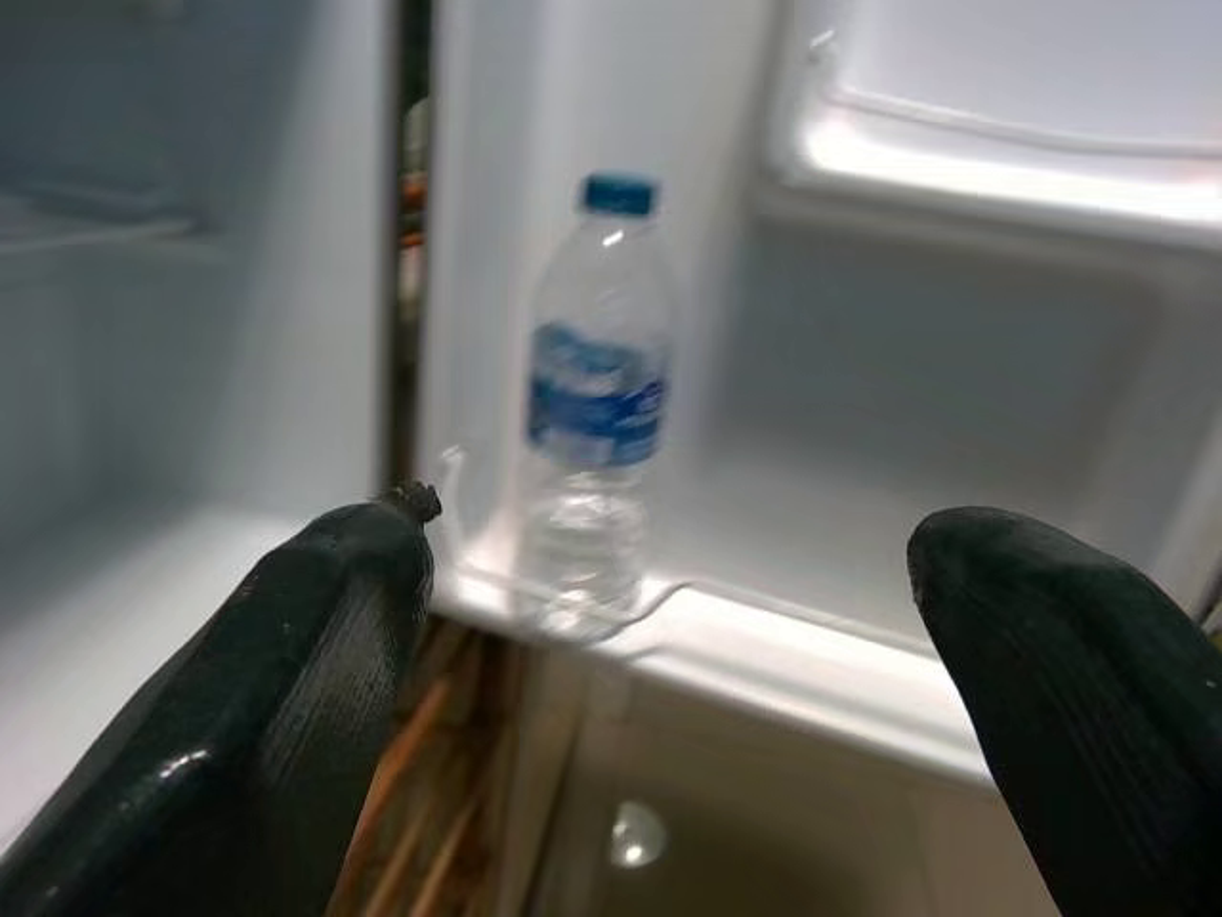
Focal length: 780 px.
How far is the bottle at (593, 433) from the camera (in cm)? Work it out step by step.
True span ≈ 22.3 cm
Edges: (574, 637), (619, 177)
Span in the image = √((619 - 574)² + (637 - 177)²) = 462 px
Distance from the camera = focal length × true span / span in the image = 780 × 22.3 / 462 = 37.6 cm
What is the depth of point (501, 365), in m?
0.394
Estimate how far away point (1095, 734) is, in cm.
6.8
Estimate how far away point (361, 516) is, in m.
0.088
